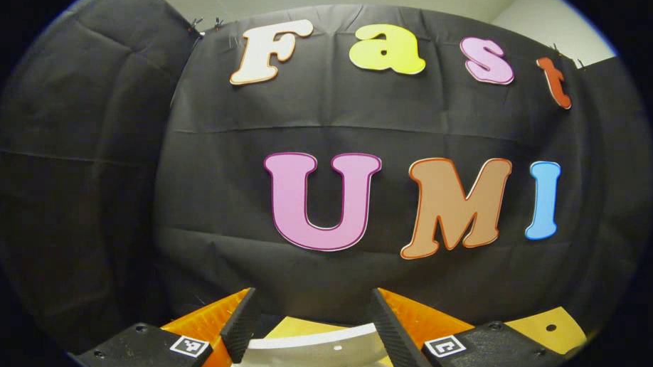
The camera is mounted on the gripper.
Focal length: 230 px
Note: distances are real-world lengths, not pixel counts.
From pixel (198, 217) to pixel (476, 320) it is 99.8 cm.
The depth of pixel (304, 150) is 54.7 cm.
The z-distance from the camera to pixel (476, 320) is 49.4 cm.
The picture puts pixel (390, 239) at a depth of 52.3 cm.
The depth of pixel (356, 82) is 53.8 cm.
